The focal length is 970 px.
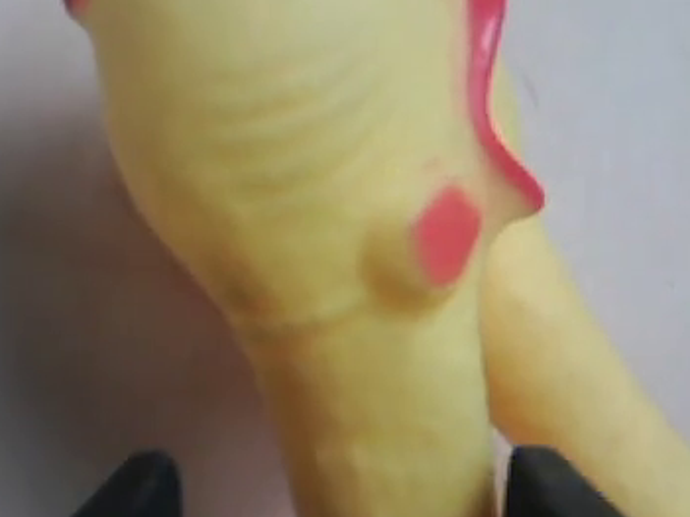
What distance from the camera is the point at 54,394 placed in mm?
149

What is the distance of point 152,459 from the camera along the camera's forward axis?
4.46 inches

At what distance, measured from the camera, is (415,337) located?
0.332 ft

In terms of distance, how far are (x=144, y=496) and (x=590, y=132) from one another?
0.139 m

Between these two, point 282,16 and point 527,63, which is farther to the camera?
point 527,63

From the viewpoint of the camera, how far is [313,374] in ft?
0.330

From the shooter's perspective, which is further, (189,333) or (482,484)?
(189,333)

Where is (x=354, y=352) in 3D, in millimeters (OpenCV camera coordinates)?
(1, 10, 100)

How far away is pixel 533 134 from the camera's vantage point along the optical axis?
0.201 m

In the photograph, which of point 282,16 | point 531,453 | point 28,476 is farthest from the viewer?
point 28,476

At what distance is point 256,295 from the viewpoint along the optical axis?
98 mm

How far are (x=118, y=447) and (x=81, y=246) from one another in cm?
3.2

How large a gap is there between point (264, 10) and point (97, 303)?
78mm

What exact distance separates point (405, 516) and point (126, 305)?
69 millimetres

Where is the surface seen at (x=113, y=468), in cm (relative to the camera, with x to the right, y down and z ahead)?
(-3.6, 3.3, 15.3)

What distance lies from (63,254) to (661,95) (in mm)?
139

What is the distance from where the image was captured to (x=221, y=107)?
0.297 ft

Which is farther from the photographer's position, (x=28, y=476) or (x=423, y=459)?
(x=28, y=476)

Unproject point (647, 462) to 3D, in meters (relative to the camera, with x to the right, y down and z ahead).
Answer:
(0.044, 0.030, 0.142)

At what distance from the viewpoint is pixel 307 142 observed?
92 millimetres

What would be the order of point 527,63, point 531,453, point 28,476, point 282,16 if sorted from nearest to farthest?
point 282,16 < point 531,453 < point 28,476 < point 527,63

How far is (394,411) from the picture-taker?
0.102 m
